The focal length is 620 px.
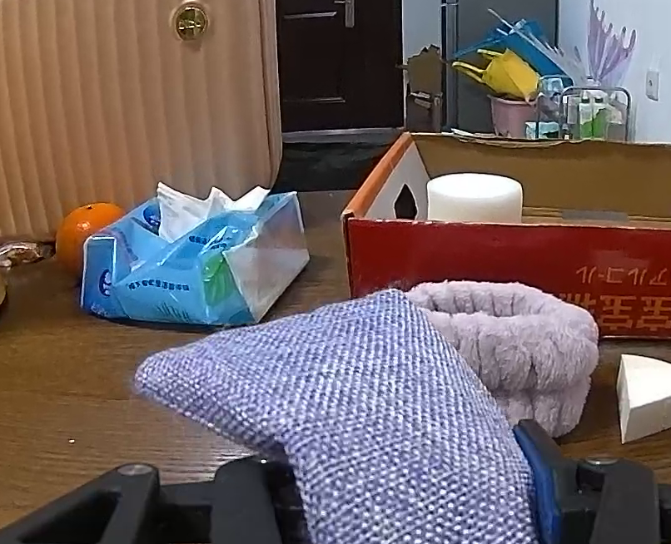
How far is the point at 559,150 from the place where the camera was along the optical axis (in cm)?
48.3

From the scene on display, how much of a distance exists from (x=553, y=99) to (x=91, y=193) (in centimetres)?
191.0

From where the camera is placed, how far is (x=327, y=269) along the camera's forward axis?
1.433ft

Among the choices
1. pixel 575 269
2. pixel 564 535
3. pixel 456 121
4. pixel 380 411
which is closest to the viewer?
pixel 564 535

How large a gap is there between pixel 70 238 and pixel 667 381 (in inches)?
15.51

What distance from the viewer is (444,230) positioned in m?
0.301

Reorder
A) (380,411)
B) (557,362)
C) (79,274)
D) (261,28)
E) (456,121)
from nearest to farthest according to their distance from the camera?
1. (380,411)
2. (557,362)
3. (79,274)
4. (261,28)
5. (456,121)

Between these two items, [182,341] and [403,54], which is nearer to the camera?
[182,341]

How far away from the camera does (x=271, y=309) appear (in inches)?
15.18

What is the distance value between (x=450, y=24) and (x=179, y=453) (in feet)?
9.598

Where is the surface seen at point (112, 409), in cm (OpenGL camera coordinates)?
(-11.4, -6.8, -29.5)

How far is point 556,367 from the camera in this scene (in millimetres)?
228

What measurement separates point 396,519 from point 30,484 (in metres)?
0.217

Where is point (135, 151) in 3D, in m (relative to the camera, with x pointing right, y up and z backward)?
(-0.162, 0.095, -0.475)

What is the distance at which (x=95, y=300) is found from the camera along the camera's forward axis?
38.3 centimetres

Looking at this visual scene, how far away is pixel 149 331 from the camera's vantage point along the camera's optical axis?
1.207ft

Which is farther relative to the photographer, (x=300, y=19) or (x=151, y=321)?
(x=300, y=19)

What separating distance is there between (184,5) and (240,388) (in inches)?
15.37

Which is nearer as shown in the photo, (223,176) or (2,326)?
(2,326)

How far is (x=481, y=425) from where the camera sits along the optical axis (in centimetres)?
11.4

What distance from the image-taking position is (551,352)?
229 mm

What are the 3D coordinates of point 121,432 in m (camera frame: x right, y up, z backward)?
(-0.103, -0.075, -0.277)

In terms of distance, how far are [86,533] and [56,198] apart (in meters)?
0.464
